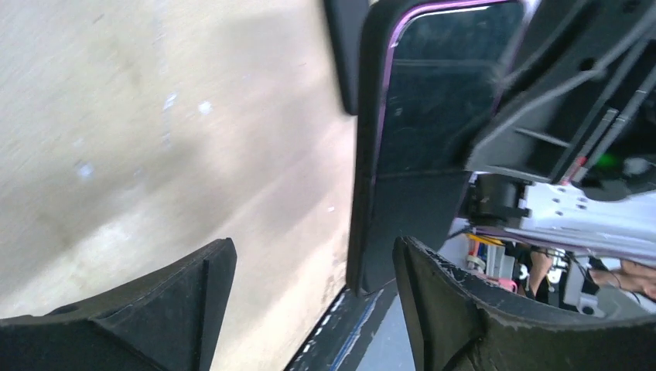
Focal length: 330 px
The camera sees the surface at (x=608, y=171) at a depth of 10.3 inches.
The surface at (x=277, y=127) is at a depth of 9.7 inches.
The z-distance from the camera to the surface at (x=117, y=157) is 6.2 inches.
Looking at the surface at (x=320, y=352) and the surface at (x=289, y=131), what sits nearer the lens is the surface at (x=289, y=131).
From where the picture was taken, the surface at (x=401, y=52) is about 4.1 inches away.
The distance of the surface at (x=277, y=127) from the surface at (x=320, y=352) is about 9.0 inches.
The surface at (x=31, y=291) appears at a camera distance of 5.3 inches.
